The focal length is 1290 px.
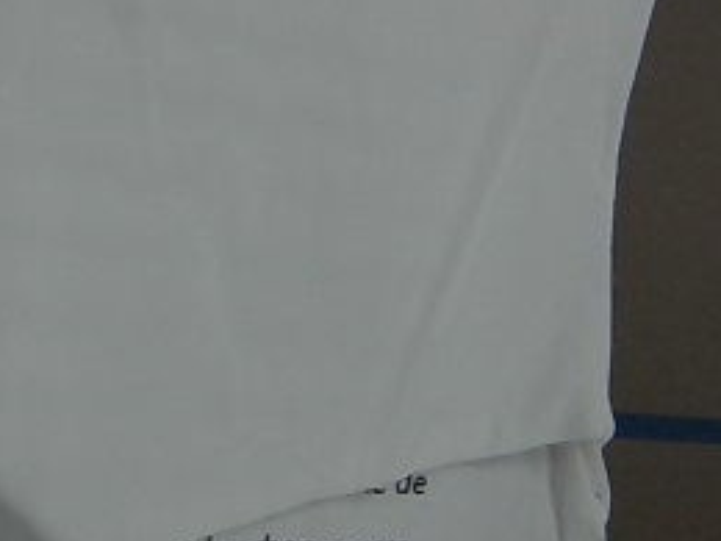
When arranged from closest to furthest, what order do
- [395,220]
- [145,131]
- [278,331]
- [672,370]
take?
[145,131], [278,331], [395,220], [672,370]

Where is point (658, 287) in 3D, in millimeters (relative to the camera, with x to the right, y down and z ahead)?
(116, 6, 533)

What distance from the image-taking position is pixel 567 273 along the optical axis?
1.605 feet

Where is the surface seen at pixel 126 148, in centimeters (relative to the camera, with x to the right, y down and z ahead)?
(-6.9, -3.6, 37.5)

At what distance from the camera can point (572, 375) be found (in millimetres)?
487

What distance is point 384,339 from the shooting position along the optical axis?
43.9 centimetres

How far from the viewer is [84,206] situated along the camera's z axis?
0.37m

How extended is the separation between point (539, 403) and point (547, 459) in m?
0.03

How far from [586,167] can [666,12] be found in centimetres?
8.2

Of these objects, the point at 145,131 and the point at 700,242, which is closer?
the point at 145,131

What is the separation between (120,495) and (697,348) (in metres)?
0.27

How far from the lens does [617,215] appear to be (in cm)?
51.6

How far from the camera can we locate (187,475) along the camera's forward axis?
0.39 metres

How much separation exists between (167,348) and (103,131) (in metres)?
0.07

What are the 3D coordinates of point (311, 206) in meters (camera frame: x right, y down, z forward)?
(-0.016, -0.021, 0.419)

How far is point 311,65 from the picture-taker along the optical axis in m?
0.42

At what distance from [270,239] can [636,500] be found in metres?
0.21

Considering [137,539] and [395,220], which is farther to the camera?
[395,220]

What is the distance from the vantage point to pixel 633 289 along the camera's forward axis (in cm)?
52.3

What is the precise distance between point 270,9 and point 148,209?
7.8 cm

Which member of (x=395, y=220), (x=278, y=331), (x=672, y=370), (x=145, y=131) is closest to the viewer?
(x=145, y=131)

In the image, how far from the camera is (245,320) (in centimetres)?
40.3
